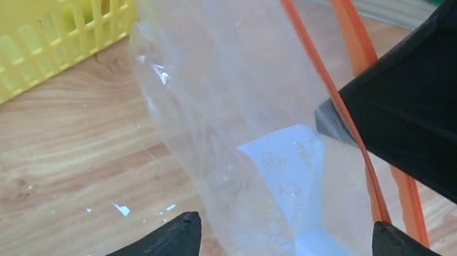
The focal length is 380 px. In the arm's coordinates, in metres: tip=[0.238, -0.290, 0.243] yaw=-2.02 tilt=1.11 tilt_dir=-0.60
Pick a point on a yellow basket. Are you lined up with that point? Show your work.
Yellow basket: pixel (50, 3)
Where the gripper would land, going straight down: (216, 246)
Offset right in the picture: about -0.129 m
Offset up in the picture: about 0.142 m
Picture right, in the arm's axes = (cos(yaw), sin(yaw)) = (cos(-2.02), sin(-2.02)) = (-0.434, -0.901)
Picture up, in the arm's axes = (-sin(yaw), cos(yaw)) = (0.901, -0.434)
Move = offset right * picture right + offset up * picture up = -0.129 * (-0.434, -0.901) + 0.142 * (0.901, -0.434) = (0.184, 0.055) m
New position = tip + move = (0.238, -0.290) + (0.184, 0.055) = (0.422, -0.235) m
Distance to move = sqrt(0.184^2 + 0.055^2) = 0.192 m
Lined up (within 0.02 m)? 0.192 >= 0.02, so no
